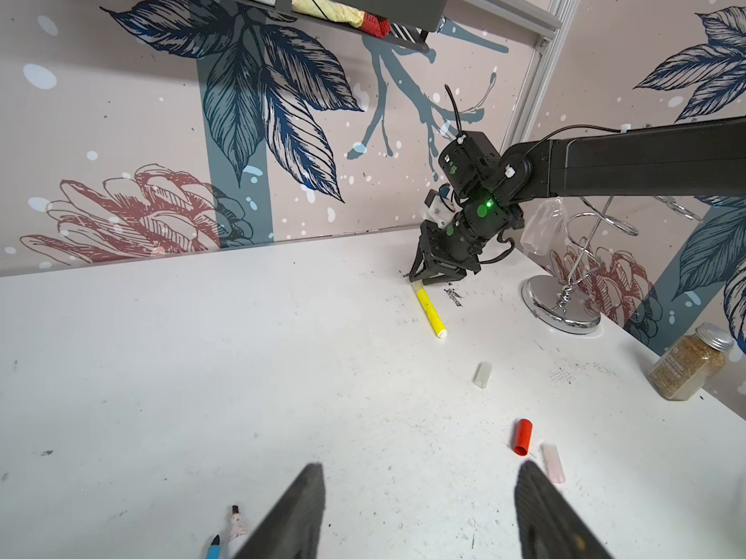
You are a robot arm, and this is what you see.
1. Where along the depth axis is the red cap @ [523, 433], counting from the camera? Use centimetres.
roughly 38.6 centimeters
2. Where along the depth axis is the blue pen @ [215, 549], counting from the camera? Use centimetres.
roughly 24.5 centimeters
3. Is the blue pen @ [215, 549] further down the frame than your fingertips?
yes
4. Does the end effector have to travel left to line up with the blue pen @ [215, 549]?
yes
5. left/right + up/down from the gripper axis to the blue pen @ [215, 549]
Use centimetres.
left by 15.0 centimeters, down by 18.6 centimeters
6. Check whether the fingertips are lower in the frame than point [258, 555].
no
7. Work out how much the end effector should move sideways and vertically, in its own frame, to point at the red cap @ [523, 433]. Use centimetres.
right by 12.3 centimeters, down by 22.9 centimeters
